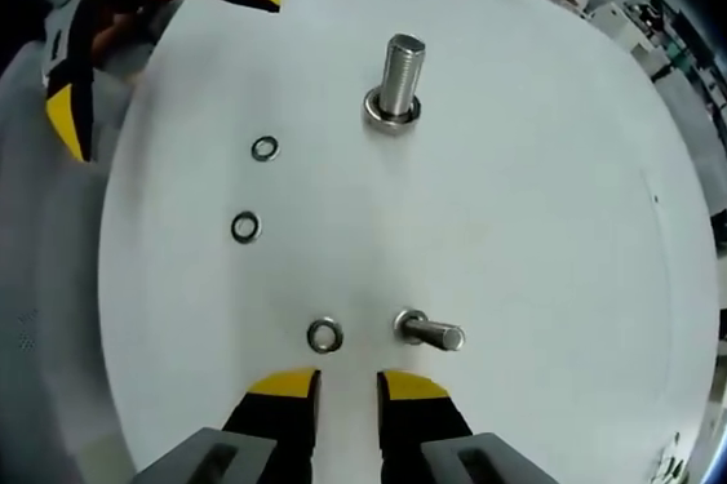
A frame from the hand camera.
Question: Please work out how wide the small washer seen at 326,323 is.
Answer: 1.9 centimeters

Question: How long would a straight line from the large silver threaded bolt seen at 389,105 to the small washer seen at 326,323 be?
Answer: 13.0 centimeters

